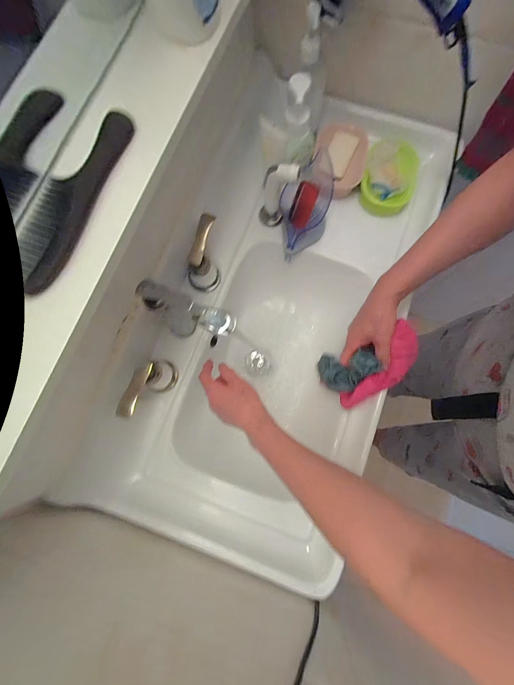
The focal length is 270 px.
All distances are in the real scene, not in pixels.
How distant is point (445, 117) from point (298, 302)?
53.7 centimetres

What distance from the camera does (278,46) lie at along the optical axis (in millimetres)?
558

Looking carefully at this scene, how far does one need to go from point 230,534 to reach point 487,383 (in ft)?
1.466

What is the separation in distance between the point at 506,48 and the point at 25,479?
1004mm

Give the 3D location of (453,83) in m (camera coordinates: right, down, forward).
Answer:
(0.411, -0.534, 0.580)

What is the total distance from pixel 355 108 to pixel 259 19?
233 mm

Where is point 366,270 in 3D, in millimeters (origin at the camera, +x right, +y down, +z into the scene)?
(235, -149, 576)

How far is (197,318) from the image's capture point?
400 millimetres

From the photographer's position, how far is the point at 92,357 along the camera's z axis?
17.29 inches

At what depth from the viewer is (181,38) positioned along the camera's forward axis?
304 millimetres

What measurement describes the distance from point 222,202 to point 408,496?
0.946 meters

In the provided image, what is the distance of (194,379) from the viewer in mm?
542

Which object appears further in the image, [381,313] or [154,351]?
[154,351]

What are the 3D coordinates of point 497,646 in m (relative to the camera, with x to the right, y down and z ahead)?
(0.143, 0.182, 0.143)

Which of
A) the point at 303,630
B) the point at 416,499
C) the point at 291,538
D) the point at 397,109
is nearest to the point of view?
the point at 303,630

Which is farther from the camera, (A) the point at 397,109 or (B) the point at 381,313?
(A) the point at 397,109

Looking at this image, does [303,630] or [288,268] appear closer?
[303,630]

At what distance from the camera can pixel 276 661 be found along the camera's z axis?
11.71 inches

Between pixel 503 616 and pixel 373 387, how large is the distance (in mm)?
319

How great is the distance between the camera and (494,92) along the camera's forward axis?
19.75 inches

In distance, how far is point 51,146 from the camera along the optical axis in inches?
12.68

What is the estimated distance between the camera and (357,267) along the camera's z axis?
57.9 centimetres

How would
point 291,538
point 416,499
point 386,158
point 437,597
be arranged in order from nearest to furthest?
point 437,597
point 291,538
point 386,158
point 416,499
